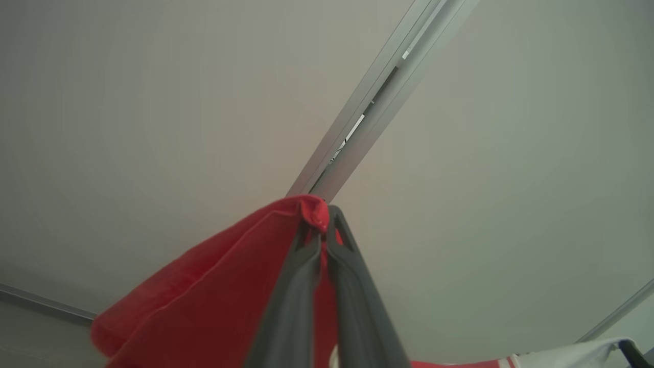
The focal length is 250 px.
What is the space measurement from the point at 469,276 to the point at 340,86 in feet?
1.622

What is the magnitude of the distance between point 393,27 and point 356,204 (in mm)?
267

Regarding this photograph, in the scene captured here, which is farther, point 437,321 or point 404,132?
point 437,321

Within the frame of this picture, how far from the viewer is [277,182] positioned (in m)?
0.387

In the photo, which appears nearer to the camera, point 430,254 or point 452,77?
point 452,77

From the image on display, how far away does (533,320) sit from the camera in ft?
2.150

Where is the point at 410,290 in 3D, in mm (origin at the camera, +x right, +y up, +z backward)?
(179, -238, -534)

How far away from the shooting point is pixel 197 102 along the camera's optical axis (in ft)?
1.067

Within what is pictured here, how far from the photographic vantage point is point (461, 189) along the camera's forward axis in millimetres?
458

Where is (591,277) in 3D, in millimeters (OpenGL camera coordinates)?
(698, -261, -626)

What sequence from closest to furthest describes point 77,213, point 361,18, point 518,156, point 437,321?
point 361,18
point 77,213
point 518,156
point 437,321

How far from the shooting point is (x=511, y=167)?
0.457 m

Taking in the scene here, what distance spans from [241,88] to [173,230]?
0.242m

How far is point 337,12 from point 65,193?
444 mm

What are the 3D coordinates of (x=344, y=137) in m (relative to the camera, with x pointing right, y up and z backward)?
(0.029, 0.061, -0.387)

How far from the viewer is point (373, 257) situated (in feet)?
1.589

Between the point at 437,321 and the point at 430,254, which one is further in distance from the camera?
the point at 437,321

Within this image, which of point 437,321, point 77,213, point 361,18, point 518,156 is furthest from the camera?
point 437,321

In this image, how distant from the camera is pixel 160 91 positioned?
1.027 ft

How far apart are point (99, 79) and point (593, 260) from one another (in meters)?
1.049

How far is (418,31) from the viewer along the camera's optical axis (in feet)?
1.079

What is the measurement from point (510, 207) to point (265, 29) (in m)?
0.532

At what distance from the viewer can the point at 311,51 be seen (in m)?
0.323
